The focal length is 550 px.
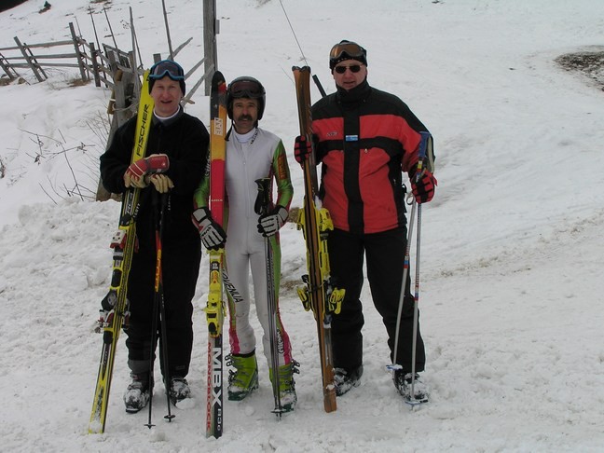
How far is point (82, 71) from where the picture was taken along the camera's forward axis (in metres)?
14.3

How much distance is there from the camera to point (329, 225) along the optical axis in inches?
136

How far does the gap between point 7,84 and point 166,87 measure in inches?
606

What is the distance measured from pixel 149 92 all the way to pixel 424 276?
11.2ft

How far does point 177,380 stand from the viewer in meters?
3.71

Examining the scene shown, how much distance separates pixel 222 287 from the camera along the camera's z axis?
133 inches

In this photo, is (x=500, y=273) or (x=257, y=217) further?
(x=500, y=273)

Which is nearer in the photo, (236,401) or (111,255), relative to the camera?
(236,401)

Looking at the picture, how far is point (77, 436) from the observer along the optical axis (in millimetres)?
3317

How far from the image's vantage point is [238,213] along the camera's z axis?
3.46 m

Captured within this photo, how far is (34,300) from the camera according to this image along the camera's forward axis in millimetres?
5524

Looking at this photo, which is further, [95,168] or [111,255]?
[95,168]

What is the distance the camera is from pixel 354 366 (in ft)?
12.6

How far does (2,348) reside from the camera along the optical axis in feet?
15.4

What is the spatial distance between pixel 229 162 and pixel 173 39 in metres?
16.4

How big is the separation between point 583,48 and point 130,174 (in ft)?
47.0

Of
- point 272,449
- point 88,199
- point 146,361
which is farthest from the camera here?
point 88,199

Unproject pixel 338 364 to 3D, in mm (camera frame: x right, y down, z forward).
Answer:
(259, 973, 3836)

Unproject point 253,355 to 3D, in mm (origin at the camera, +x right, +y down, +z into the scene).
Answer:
(-336, 886, 3746)

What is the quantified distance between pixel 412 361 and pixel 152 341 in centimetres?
169

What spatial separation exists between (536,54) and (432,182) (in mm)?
12650

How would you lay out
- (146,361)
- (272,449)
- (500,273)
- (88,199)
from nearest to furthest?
1. (272,449)
2. (146,361)
3. (500,273)
4. (88,199)

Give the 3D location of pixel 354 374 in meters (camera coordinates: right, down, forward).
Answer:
(0.37, 1.04, 3.84)
